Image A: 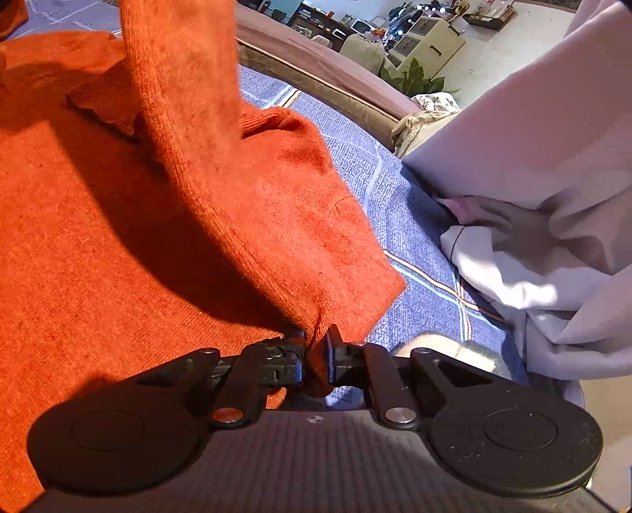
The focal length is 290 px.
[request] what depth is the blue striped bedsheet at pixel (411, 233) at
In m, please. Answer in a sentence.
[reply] The depth is 0.328 m.
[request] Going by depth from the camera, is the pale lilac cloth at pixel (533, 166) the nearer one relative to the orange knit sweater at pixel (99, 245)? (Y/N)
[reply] N
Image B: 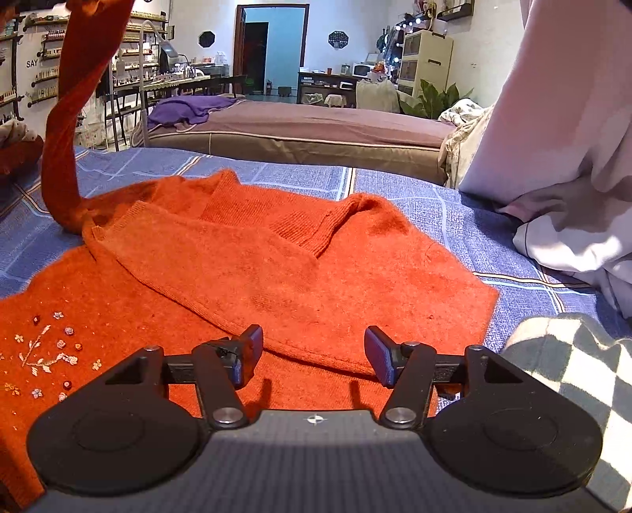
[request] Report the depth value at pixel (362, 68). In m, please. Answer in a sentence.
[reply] Its depth is about 3.688 m.
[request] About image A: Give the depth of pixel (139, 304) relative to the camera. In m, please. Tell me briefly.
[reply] 0.130 m, roughly.
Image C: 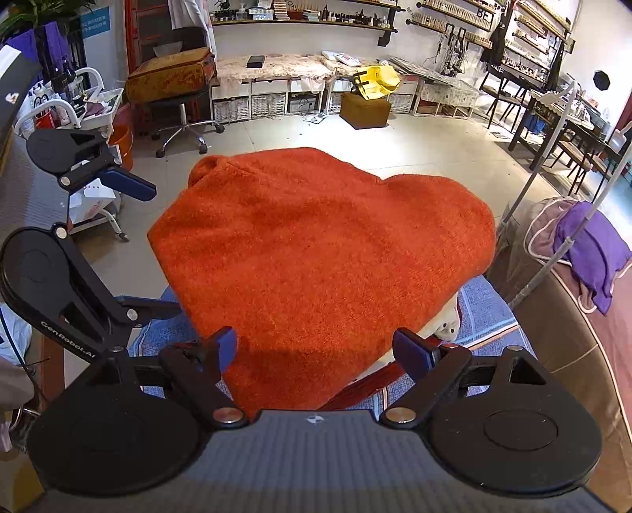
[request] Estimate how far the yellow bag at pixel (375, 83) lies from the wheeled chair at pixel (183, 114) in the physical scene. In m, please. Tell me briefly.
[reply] About 1.362 m apart.
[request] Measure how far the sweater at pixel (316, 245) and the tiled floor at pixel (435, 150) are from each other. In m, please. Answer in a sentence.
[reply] It comes to 2.223 m.
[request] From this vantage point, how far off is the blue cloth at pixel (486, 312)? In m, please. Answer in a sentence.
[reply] I'd say 0.405 m.
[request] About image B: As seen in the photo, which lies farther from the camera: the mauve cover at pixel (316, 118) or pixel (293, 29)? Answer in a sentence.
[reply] Pixel (293, 29) is deeper.
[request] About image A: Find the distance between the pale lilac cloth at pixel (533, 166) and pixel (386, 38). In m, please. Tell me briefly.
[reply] Close to 3.661 m.
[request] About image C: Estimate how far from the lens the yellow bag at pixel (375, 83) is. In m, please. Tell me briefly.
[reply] 1.858 m, roughly.
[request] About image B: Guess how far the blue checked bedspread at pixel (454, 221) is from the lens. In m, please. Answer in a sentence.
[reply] The camera is 0.385 m from the blue checked bedspread at pixel (454, 221).
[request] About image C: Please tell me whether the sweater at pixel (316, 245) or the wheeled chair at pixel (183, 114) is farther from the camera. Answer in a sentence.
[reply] The wheeled chair is further.
